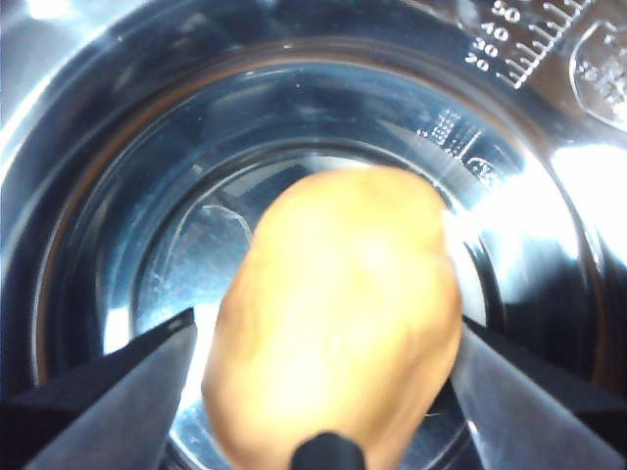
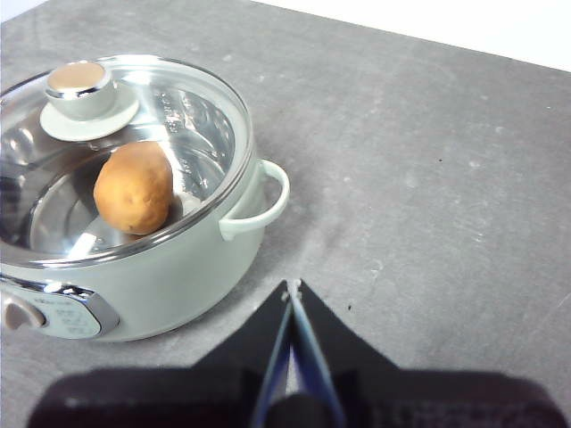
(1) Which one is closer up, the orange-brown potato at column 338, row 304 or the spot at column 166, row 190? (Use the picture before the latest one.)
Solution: orange-brown potato at column 338, row 304
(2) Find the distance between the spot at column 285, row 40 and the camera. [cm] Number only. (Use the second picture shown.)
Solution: 70.1
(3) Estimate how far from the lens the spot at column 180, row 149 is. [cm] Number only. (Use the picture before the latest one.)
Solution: 15.9
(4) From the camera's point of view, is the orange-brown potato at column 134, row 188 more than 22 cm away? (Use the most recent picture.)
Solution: yes
